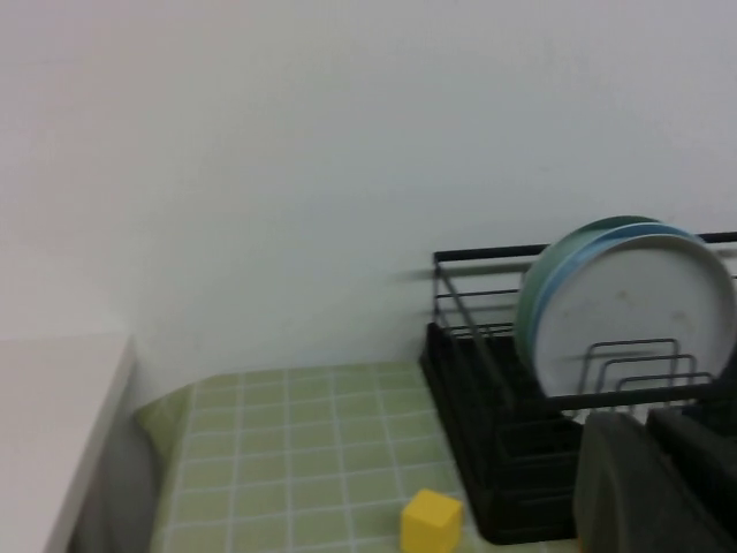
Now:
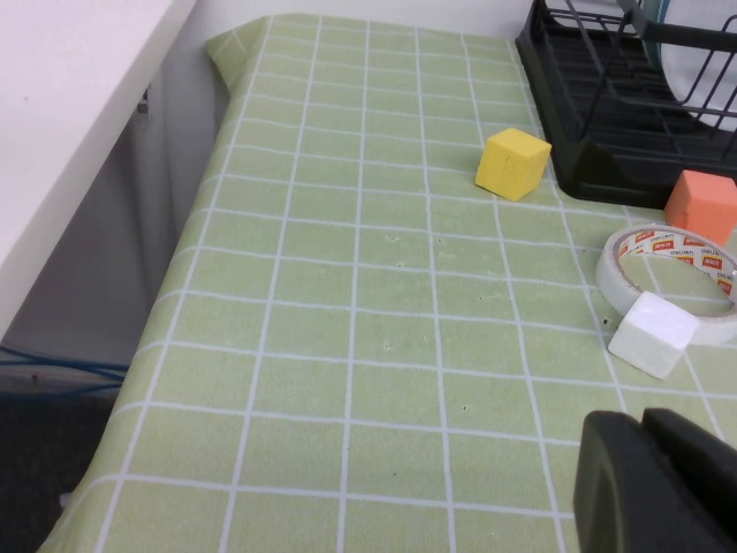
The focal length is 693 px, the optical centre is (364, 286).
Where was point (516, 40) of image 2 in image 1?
[420, 359]
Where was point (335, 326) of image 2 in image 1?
out of view
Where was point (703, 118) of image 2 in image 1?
hidden
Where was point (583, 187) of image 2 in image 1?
[501, 533]
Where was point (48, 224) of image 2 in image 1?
out of view
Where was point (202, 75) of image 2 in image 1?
[137, 442]
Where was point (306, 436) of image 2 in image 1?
out of view
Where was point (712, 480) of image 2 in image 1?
on the gripper
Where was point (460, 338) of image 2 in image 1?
out of view
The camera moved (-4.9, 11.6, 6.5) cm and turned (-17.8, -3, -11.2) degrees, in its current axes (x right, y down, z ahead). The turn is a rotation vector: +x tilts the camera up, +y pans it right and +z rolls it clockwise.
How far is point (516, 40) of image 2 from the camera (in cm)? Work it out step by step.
Match in image 1: (420, 359)
Lens distortion: small
With the camera's turn undone = (420, 359) rotated by (17.8, 3, 11.2) degrees = (464, 156)
Disparity in y = 156 − 40 = 116 px
Pixels from centre = 156 − 286 = -130 px
Depth = (focal length × move down − pixels from centre × move ahead) ÷ disparity = (693 × 11.6 − (-130) × 6.5) ÷ 116 = (8038.8 − (-845)) ÷ 116 = 8883.8 ÷ 116 = 76.6 cm
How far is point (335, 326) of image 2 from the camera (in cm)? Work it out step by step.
Match in image 1: out of view, so can't triangulate
Estimated depth ≈ 39.1 cm
